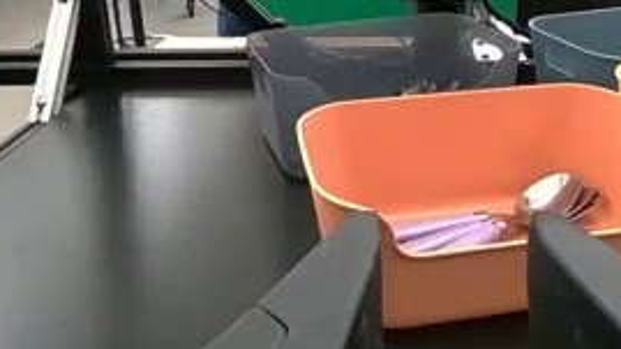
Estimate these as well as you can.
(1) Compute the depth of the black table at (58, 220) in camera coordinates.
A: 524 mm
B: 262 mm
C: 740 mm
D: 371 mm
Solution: A
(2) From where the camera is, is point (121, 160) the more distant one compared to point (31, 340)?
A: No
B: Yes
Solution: B
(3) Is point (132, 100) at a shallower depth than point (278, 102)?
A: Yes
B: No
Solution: B
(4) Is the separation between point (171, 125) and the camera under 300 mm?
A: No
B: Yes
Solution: A
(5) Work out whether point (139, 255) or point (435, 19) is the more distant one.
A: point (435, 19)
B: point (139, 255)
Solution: A
